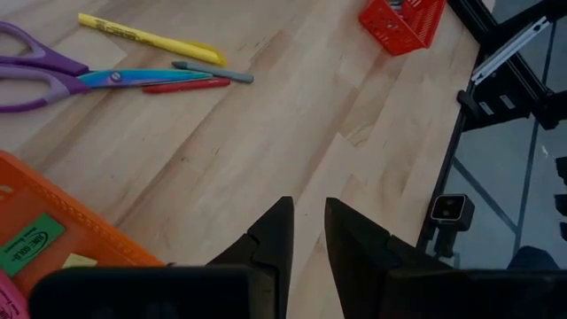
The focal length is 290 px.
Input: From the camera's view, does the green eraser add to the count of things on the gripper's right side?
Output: no
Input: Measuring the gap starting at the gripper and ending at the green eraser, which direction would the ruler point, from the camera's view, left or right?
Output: left
